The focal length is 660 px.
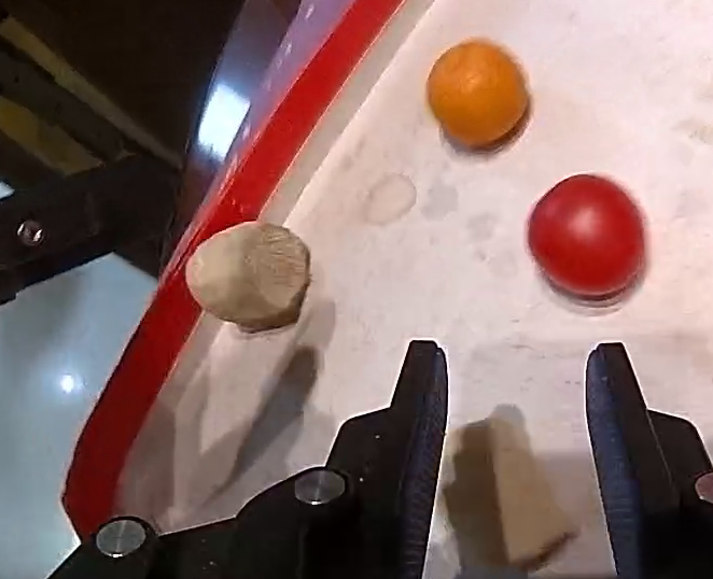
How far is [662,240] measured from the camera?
0.562 ft

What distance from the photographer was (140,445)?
24.8 cm

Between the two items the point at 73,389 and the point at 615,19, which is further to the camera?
the point at 73,389

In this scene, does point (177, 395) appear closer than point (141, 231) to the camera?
No

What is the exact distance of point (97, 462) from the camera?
9.47 inches

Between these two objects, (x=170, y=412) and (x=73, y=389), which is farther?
(x=73, y=389)

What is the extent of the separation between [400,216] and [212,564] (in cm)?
16.2

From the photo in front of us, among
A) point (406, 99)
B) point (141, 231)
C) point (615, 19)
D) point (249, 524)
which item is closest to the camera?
point (249, 524)

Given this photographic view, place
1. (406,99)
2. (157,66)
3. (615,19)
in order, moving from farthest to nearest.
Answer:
(157,66) → (406,99) → (615,19)

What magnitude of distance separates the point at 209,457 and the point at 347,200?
108 millimetres

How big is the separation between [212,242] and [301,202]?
43 millimetres

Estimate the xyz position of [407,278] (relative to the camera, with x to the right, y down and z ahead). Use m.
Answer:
(0.017, -0.004, 0.215)

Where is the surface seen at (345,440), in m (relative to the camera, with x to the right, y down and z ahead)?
(-0.002, 0.023, 0.099)

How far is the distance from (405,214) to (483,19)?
3.43 inches

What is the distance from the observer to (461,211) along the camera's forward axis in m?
0.213

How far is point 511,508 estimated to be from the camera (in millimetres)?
169

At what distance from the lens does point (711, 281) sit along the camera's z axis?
0.523 feet

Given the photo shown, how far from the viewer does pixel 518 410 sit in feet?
0.586

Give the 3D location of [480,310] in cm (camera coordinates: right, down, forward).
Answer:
(3.7, 0.6, 19.6)

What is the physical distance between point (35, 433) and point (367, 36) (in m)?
1.760

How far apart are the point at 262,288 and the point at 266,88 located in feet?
0.418

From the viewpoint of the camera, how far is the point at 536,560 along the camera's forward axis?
6.33 inches

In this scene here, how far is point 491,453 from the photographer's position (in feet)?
0.585
